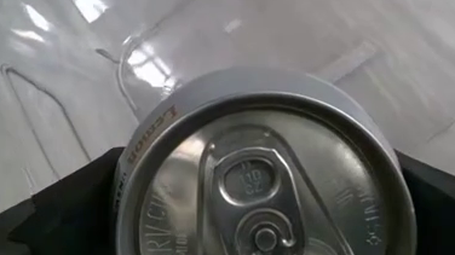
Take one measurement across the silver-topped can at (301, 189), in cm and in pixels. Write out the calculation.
Actual size ≈ 5.5 cm
Opposite edges: (119, 190), (405, 189)
Apparent size = √((405 − 119)² + (190 − 189)²) = 286 px
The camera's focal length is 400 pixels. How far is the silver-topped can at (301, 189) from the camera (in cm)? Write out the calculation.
Depth = focal length × actual size / apparent size = 400 × 5.5 / 286 = 7.7 cm
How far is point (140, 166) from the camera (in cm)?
7.3
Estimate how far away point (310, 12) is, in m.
0.227
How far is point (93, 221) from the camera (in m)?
0.079
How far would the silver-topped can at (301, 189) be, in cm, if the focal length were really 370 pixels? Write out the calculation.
Depth = focal length × actual size / apparent size = 370 × 5.5 / 286 = 7.1 cm
